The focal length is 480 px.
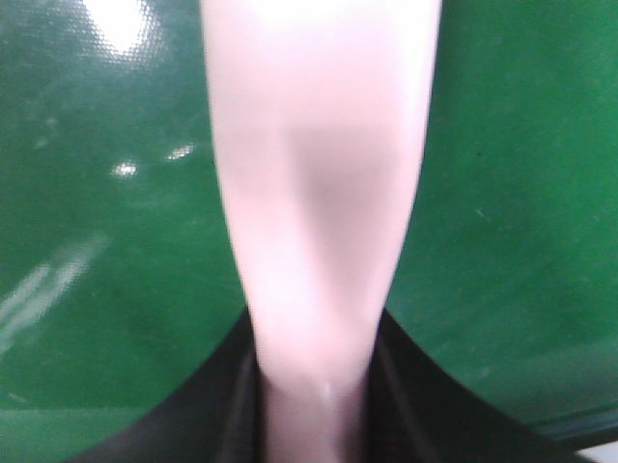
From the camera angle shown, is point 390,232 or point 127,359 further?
point 127,359

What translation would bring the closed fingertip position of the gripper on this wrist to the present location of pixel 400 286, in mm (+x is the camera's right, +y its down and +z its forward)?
(32, -4, 51)

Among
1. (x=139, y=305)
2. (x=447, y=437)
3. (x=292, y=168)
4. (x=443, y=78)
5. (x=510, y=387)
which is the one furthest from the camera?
(x=510, y=387)

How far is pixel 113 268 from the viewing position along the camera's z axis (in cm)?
15.9

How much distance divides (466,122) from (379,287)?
0.259 ft

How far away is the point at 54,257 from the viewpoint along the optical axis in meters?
0.16

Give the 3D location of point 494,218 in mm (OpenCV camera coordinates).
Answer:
(63, 1, 164)

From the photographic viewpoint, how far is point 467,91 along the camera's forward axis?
0.482 ft

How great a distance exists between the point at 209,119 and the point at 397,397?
101mm

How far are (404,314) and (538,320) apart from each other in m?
0.05

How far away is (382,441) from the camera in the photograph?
87 millimetres

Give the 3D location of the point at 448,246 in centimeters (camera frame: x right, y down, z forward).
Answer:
(4.8, 1.1, 16.6)

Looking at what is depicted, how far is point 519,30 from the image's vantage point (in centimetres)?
14.2

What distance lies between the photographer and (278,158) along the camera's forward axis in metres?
0.08

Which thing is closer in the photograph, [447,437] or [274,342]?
[447,437]

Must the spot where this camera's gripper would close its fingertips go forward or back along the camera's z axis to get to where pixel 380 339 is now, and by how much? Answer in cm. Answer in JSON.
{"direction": "back", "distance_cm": 2.5}

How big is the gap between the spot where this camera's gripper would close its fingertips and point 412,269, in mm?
61

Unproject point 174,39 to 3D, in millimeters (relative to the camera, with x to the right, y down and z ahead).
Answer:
(-37, -49, 133)

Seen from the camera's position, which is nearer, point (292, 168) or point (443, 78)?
point (292, 168)

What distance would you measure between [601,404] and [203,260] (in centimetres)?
16.8

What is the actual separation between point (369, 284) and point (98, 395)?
13.4 cm

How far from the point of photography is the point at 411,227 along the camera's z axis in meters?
0.16

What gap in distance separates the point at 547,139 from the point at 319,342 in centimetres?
11.1

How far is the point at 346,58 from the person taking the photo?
0.255 feet

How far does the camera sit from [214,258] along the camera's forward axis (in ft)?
0.53

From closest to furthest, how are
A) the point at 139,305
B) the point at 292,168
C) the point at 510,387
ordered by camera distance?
the point at 292,168
the point at 139,305
the point at 510,387

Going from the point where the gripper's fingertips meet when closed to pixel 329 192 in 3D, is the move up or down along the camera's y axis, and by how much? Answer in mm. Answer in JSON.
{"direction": "up", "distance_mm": 34}
